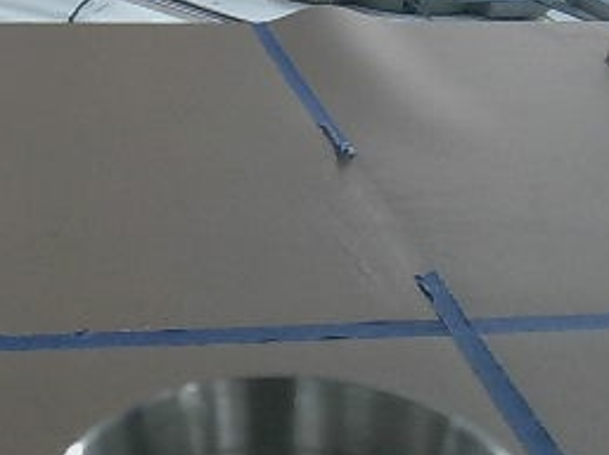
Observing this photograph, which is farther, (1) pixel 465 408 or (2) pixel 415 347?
(2) pixel 415 347

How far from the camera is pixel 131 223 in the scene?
459 mm

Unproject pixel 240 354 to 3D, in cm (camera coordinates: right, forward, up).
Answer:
(-2.2, 37.4, -4.3)

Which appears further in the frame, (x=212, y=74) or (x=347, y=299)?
(x=212, y=74)

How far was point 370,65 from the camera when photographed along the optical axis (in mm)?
684

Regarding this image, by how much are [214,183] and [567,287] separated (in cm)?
16.3

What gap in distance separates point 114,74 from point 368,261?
257mm

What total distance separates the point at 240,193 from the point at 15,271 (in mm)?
121

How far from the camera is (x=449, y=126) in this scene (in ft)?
1.942

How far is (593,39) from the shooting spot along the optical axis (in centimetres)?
76.7

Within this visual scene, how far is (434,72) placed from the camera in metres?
0.677

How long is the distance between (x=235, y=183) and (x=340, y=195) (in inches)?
1.89

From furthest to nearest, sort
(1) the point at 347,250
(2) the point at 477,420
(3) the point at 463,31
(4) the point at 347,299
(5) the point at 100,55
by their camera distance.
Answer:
(3) the point at 463,31 > (5) the point at 100,55 > (1) the point at 347,250 > (4) the point at 347,299 > (2) the point at 477,420

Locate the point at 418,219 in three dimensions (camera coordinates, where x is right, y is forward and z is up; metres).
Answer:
(0.049, 0.484, 0.004)

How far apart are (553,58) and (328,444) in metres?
0.555

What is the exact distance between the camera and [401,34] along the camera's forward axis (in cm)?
74.9

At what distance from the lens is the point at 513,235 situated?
476mm

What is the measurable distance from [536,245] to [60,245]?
0.645 ft

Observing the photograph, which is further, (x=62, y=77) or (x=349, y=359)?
(x=62, y=77)

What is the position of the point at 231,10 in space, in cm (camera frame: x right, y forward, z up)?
(-7.9, 118.9, 23.4)

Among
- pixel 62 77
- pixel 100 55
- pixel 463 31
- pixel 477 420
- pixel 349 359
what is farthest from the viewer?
pixel 463 31

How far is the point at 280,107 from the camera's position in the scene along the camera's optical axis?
601 millimetres

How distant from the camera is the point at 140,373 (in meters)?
0.358
